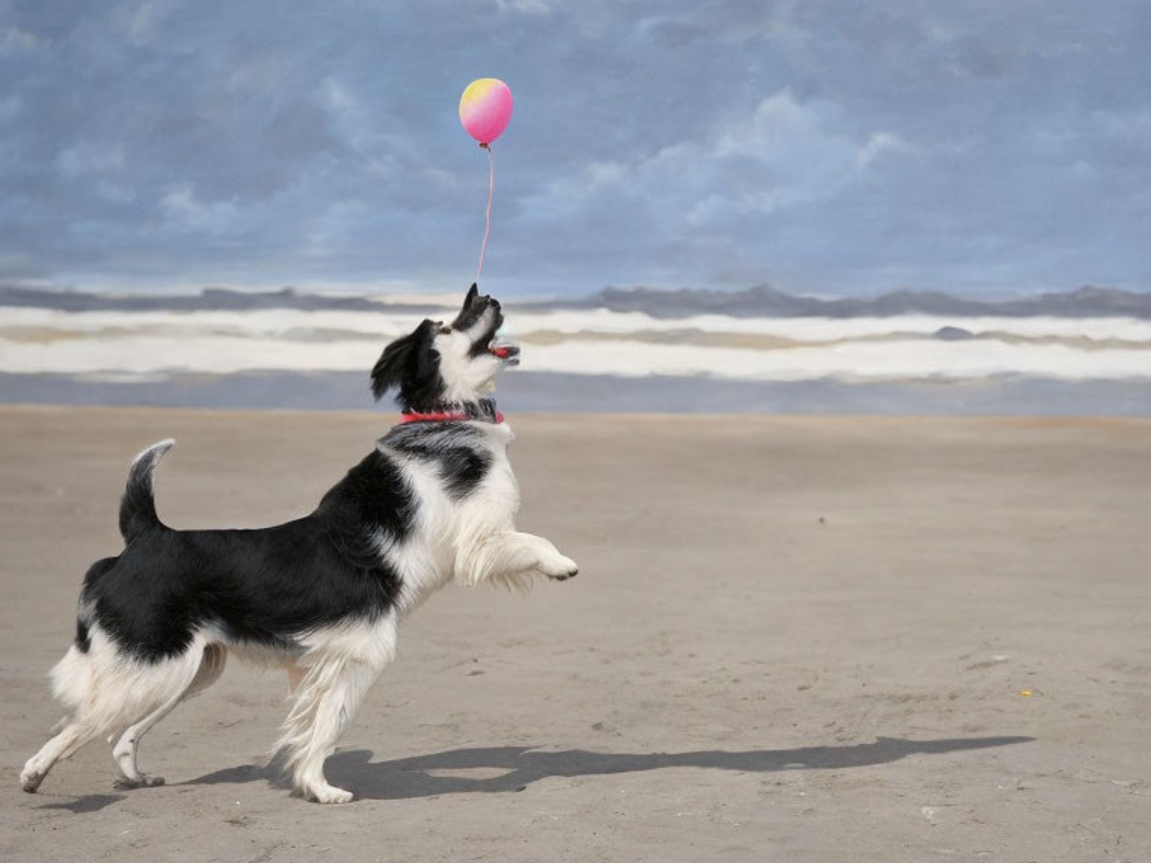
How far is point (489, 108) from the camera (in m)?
6.094
